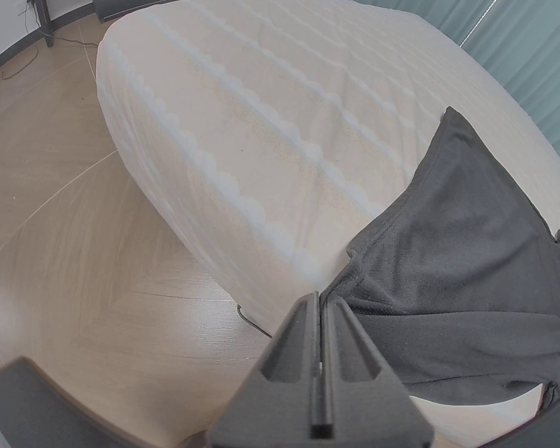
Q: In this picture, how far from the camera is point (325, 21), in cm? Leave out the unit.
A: 30.2
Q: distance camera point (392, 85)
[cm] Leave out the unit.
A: 25.4
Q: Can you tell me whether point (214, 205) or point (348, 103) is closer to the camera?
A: point (214, 205)
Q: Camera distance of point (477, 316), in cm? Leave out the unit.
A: 14.5
